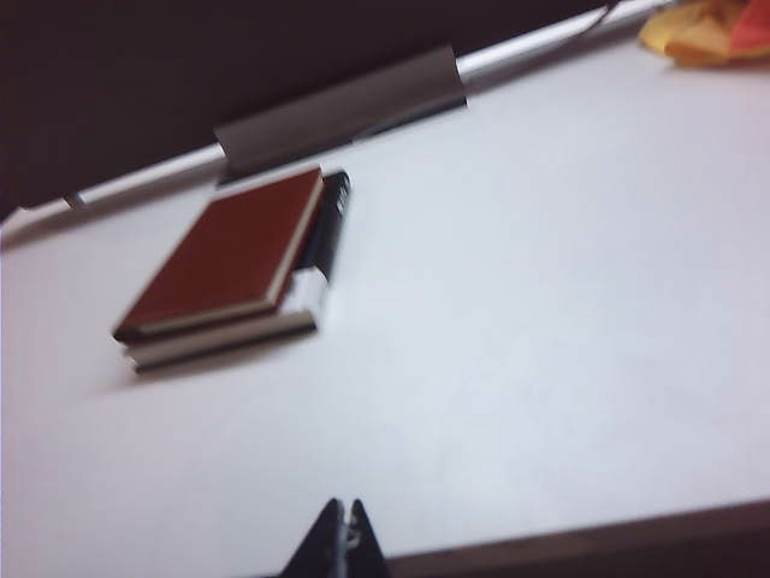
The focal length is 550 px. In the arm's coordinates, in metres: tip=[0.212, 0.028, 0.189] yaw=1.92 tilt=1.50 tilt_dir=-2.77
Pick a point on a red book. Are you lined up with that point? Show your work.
Red book: pixel (229, 270)
Spot straight below the gripper: below the picture
Error right in the picture ≈ -0.197 m
Error up in the picture ≈ 0.336 m
Picture right, in the arm's axes = (cos(yaw), sin(yaw)) = (cos(1.92), sin(1.92)) = (-0.342, 0.940)
Picture up, in the arm's axes = (-sin(yaw), cos(yaw)) = (-0.940, -0.342)
Move = error right * picture right + error up * picture up = -0.197 * (-0.342, 0.940) + 0.336 * (-0.940, -0.342) = (-0.248, -0.300) m
New position = tip + move = (0.212, 0.028) + (-0.248, -0.300) = (-0.036, -0.272) m
Distance to move = sqrt((-0.248)^2 + (-0.300)^2) = 0.389 m
Lined up (within 0.02 m)? 0.389 >= 0.02, so no
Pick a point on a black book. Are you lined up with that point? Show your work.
Black book: pixel (297, 313)
Spot straight below the gripper: below the picture
Error right in the picture ≈ -0.137 m
Error up in the picture ≈ 0.282 m
Picture right, in the arm's axes = (cos(yaw), sin(yaw)) = (cos(1.92), sin(1.92)) = (-0.342, 0.940)
Picture up, in the arm's axes = (-sin(yaw), cos(yaw)) = (-0.940, -0.342)
Move = error right * picture right + error up * picture up = -0.137 * (-0.342, 0.940) + 0.282 * (-0.940, -0.342) = (-0.218, -0.225) m
New position = tip + move = (0.212, 0.028) + (-0.218, -0.225) = (-0.006, -0.197) m
Distance to move = sqrt((-0.218)^2 + (-0.225)^2) = 0.313 m
Lined up (within 0.02 m)? 0.313 >= 0.02, so no
